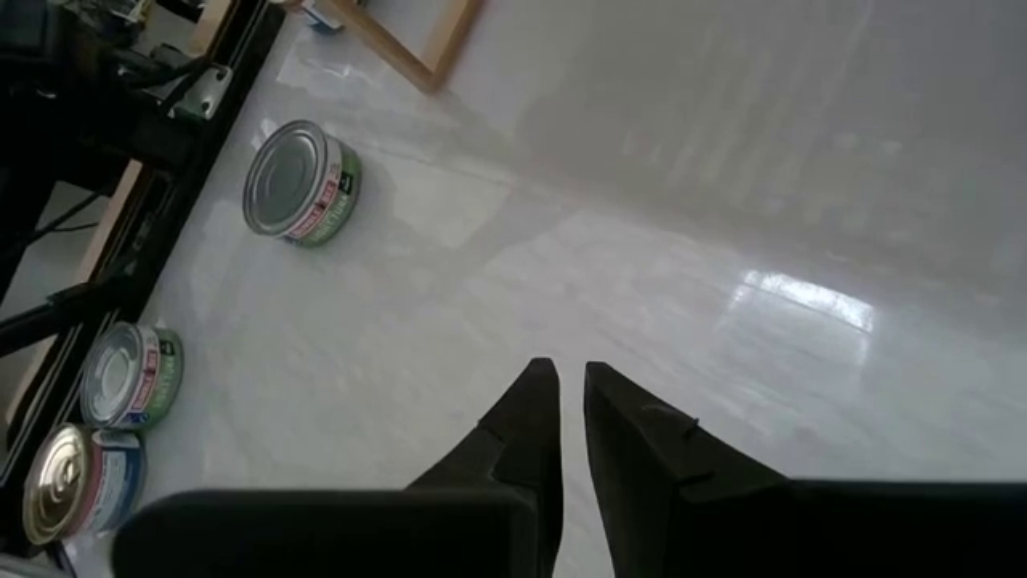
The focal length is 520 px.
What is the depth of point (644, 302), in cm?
24.7
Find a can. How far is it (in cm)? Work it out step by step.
Position in the image: (300, 191)
Endpoints: (285, 238), (321, 130)
Size in the image = √((321 − 285)² + (238 − 130)²) = 114 px
True size ≈ 7.7 cm
Distance = focal length × true size ÷ size in the image = 520 × 7.7 ÷ 114 = 35.1 cm
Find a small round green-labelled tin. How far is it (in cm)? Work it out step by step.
Position in the image: (133, 362)
Endpoints: (125, 430), (138, 325)
Size in the image = √((138 − 125)² + (430 − 325)²) = 106 px
True size ≈ 8.2 cm
Distance = focal length × true size ÷ size in the image = 520 × 8.2 ÷ 106 = 40.2 cm
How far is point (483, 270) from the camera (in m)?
0.298
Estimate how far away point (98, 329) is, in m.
0.465
